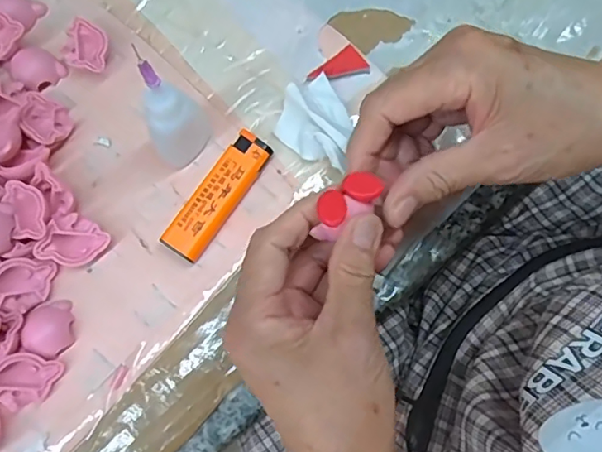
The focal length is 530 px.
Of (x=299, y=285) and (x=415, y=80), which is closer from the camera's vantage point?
(x=415, y=80)

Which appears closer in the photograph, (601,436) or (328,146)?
(601,436)

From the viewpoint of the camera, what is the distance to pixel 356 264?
0.749ft

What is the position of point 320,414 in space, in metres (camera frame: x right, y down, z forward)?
(0.008, 0.074, 0.209)

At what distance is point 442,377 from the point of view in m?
0.328

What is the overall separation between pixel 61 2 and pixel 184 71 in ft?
0.316

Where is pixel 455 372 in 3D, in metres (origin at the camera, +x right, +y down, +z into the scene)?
(0.096, 0.091, 0.331)

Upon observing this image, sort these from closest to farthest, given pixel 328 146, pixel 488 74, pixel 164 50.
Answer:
pixel 488 74, pixel 328 146, pixel 164 50

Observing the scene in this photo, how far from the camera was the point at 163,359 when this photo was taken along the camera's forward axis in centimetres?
29.2

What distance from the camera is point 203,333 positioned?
29.5 cm

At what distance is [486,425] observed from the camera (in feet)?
0.751

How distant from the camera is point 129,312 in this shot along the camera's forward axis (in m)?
0.299

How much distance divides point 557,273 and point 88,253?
29.5 cm

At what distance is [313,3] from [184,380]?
0.801 ft

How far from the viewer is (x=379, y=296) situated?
1.015ft

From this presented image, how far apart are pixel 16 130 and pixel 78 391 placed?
0.149 metres

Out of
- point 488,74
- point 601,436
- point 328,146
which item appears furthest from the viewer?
point 328,146

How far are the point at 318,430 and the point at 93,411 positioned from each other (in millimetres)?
144

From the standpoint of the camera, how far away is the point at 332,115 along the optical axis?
1.029 feet

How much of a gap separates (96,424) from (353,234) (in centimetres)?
17.8

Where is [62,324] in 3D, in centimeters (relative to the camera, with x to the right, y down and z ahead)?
(-13.1, 5.4, 29.1)

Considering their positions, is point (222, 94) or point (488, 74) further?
point (222, 94)

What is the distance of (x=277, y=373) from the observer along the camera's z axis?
0.706ft
